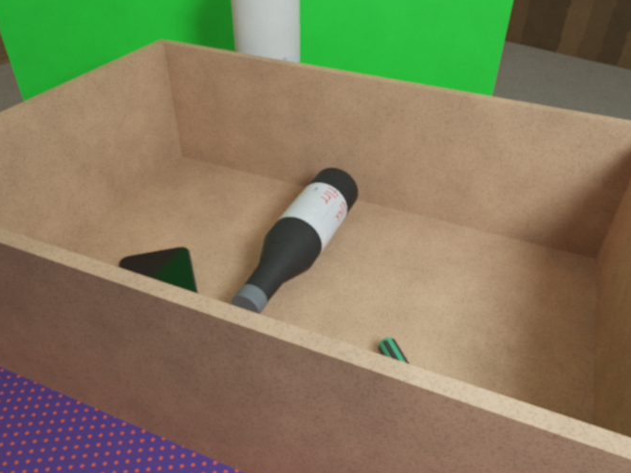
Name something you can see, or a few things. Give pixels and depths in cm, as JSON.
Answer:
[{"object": "bottle", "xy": [299, 236], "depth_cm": 55.3}]

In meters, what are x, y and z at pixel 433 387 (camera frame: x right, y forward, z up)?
(0.060, 0.272, -0.077)

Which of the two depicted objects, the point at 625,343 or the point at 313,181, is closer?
the point at 625,343

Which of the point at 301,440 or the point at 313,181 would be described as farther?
the point at 313,181

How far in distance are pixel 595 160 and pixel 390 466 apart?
40.3cm

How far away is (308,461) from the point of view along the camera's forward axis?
362 millimetres

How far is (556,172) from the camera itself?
0.576 metres

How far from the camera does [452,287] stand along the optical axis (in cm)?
57.4

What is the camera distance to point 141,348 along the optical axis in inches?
14.43

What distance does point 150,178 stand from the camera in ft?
2.431

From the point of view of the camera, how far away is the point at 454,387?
27.2 cm

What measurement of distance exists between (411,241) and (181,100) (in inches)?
14.53

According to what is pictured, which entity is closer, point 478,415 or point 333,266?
point 478,415

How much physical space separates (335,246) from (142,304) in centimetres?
32.3

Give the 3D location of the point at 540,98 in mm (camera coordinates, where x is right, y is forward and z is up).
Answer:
(1145, 2674, 706)

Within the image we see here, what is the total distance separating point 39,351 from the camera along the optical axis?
0.437 m

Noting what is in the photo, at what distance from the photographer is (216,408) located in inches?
14.63

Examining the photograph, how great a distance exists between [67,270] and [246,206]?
35.8 centimetres
